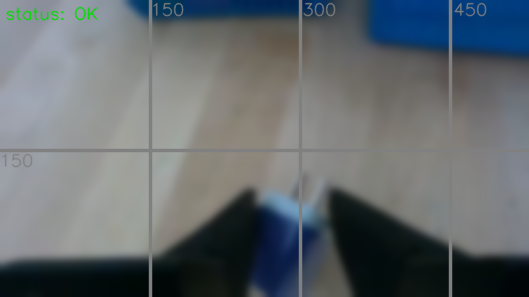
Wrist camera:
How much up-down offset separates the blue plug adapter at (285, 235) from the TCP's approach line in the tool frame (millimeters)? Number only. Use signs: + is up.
-6

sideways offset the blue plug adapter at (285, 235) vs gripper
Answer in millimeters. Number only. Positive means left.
+4

